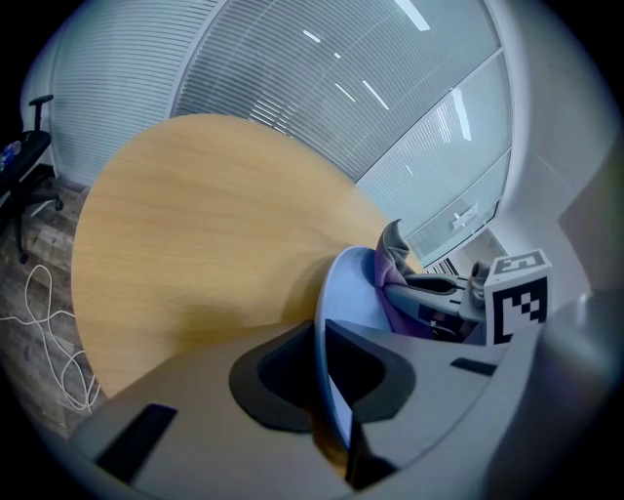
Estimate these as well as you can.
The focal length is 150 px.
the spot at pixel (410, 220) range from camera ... 131 cm
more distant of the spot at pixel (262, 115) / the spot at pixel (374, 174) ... the spot at pixel (374, 174)
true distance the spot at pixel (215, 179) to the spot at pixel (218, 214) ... 6 cm
